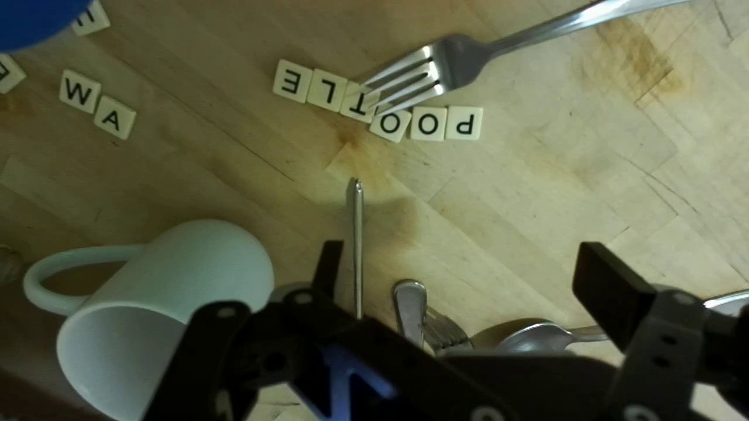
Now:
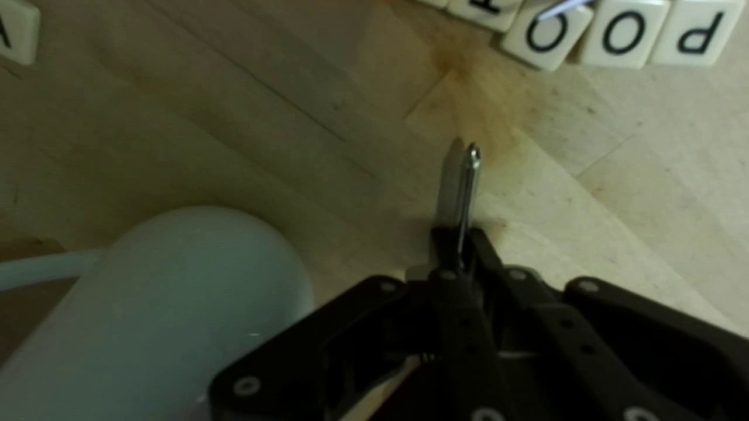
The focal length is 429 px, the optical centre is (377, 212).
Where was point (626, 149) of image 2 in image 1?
[451, 186]
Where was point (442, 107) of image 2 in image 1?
[345, 162]
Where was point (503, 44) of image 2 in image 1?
[370, 129]
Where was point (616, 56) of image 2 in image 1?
[428, 135]
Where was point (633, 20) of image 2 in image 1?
[431, 117]
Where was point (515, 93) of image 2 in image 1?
[383, 154]
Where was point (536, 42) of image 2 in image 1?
[386, 128]
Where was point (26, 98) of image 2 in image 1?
[119, 157]
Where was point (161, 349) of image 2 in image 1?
[185, 274]
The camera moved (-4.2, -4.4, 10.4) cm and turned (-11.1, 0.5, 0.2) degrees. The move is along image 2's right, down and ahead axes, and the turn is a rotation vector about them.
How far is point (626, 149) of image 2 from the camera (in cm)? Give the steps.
Same point in image 1: (451, 186)
Lens distortion: small
Corrected for the turn = (451, 186) rotated by (11.1, -0.5, -0.2) degrees = (449, 100)
Disparity in x = 449 − 626 = -177 px
Pixels from centre = 449 − 377 = 72 px
Depth = (focal length × move right − pixels from centre × move ahead) ÷ disparity = (429 × (-4.2) − 72 × 10.4) ÷ (-177) = (-1801.8 − 748.8) ÷ (-177) = -2550.6 ÷ (-177) = 14.4 cm
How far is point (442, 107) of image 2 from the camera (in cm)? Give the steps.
Same point in image 1: (345, 162)
Lens distortion: small
Corrected for the turn = (345, 162) rotated by (11.1, -0.5, -0.2) degrees = (339, 75)
Disparity in x = 339 − 442 = -103 px
Pixels from centre = 339 − 377 = -38 px
Depth = (focal length × move right − pixels from centre × move ahead) ÷ disparity = (429 × (-4.2) − (-38) × 10.4) ÷ (-103) = (-1801.8 − (-395.2)) ÷ (-103) = -1406.6 ÷ (-103) = 13.7 cm
